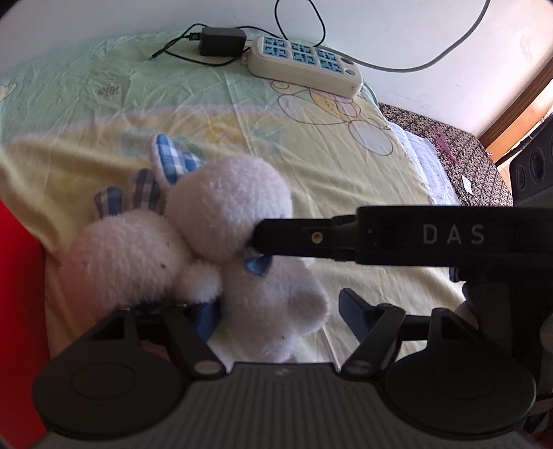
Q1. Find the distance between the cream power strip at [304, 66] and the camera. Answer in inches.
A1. 11.7

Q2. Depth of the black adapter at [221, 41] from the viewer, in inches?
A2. 11.5

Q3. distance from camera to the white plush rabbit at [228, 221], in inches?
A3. 4.7

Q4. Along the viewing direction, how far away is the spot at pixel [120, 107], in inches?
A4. 8.6

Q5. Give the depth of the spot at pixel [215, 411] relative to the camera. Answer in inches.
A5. 1.7

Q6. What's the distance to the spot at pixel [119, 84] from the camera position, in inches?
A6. 9.2

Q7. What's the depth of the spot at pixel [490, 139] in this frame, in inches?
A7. 33.7

